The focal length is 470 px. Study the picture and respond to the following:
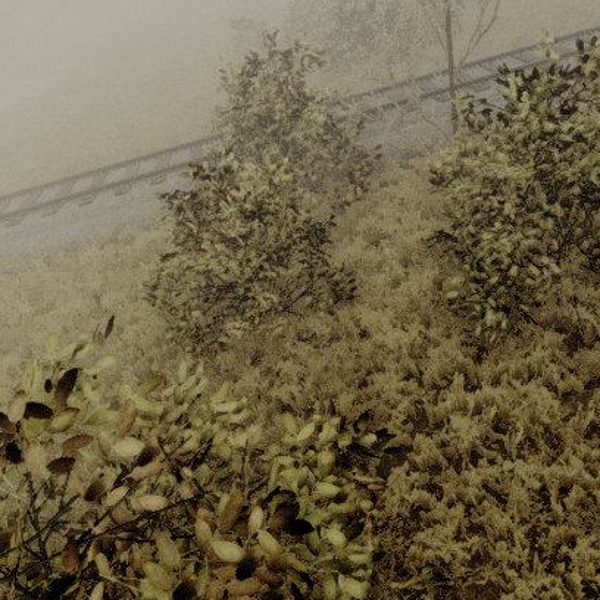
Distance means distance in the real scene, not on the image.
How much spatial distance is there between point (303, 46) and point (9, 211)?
977 cm

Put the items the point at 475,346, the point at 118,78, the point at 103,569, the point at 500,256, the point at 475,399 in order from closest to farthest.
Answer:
the point at 103,569 → the point at 500,256 → the point at 475,399 → the point at 475,346 → the point at 118,78

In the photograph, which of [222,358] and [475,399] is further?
[222,358]

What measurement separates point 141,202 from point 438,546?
10545 millimetres

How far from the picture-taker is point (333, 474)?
3279 millimetres

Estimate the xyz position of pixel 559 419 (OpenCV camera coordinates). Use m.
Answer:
(3.02, 1.37, 5.44)

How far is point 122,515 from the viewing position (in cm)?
239

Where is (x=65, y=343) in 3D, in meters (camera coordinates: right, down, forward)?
(-4.18, 0.73, 8.87)

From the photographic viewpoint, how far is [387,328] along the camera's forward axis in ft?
21.5

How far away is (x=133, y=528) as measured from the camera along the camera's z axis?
2398 mm

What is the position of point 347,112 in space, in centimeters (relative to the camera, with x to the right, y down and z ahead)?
(97, -377, 905)

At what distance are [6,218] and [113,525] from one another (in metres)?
13.2

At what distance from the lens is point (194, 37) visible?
34.6 metres

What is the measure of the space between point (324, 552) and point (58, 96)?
32400mm

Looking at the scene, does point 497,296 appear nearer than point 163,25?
Yes

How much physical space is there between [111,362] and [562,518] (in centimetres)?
442

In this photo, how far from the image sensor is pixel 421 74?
14.8m

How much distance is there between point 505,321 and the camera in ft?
19.1

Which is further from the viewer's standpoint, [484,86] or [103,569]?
[484,86]

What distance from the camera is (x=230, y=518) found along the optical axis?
2.14m

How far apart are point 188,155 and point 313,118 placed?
637 centimetres

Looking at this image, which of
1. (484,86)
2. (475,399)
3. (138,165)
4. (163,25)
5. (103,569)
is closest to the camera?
(103,569)
